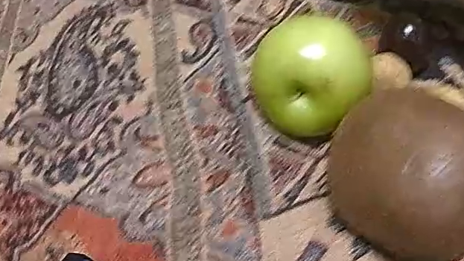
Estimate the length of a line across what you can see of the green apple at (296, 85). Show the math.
Physical size ≈ 4.9 cm
Edge pixels: (266, 119), (351, 26)
Apparent size = sqrt((351 - 266)^2 + (119 - 26)^2) = 126 px
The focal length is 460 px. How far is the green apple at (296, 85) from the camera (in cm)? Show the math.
Distance from the camera = focal length * physical size / apparent size = 460 * 4.9 / 126 = 17.9 cm
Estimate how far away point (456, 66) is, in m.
0.21
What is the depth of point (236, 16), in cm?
23.8
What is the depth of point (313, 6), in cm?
24.0
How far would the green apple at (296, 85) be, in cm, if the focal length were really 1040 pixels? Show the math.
Distance from the camera = focal length * physical size / apparent size = 1040 * 4.9 / 126 = 40.4 cm
